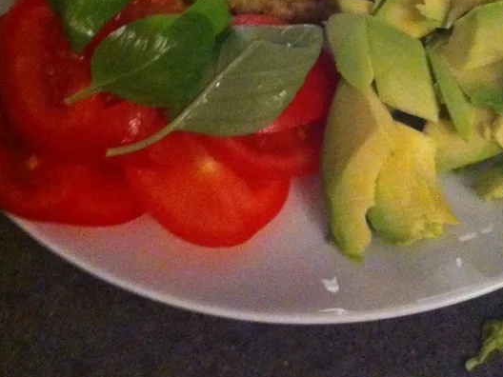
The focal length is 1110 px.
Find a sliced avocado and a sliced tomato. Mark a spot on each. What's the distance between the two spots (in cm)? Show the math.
Sliced avocado: pixel (354, 164), depth ≈ 35.7 cm
Sliced tomato: pixel (56, 80), depth ≈ 35.4 cm
Gap in the image plane ≈ 9.9 cm
Depth gap = 35.7 − 35.4 = 0.3 cm
Straight-line distance = √(gap in the image plane² + depth gap²) = √(9.9² + 0.3²) = 9.9 cm
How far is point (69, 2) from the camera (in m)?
0.342
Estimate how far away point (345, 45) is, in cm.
37.9
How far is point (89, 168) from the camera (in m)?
0.366
